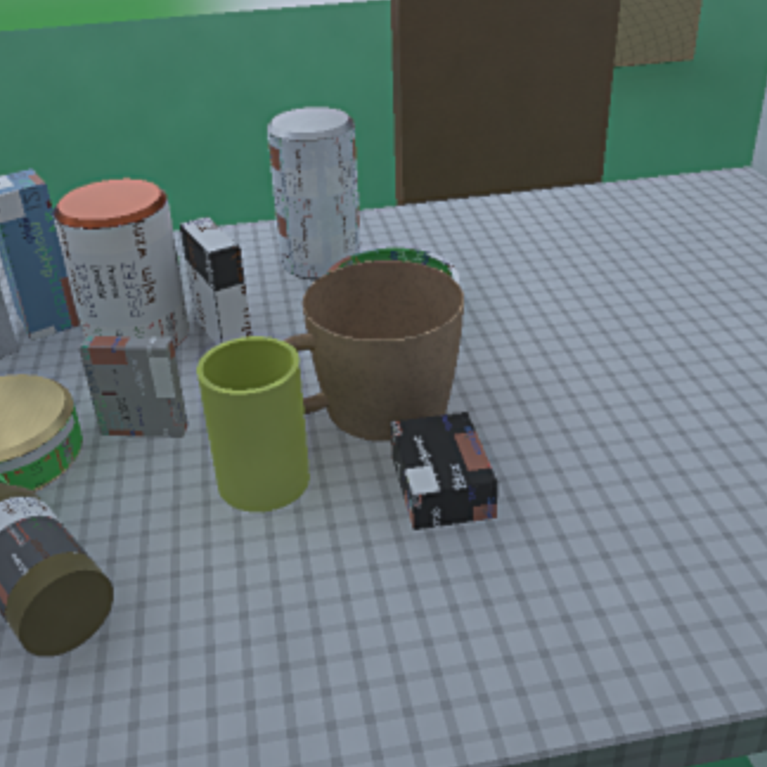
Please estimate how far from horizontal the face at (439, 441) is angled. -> 0°
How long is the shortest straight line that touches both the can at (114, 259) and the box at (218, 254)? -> 0.007 m
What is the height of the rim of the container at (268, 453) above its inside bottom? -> 0.075 m
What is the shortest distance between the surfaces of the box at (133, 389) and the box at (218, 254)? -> 0.080 m
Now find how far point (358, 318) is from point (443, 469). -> 0.143 m
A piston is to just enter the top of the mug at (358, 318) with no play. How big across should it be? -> 0.093 m
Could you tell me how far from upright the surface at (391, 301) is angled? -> 6°
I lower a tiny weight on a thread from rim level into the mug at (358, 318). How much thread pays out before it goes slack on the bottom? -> 0.074 m
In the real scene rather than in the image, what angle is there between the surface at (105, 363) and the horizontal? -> 90°
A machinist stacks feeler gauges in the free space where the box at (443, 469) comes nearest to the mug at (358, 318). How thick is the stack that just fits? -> 0.009 m
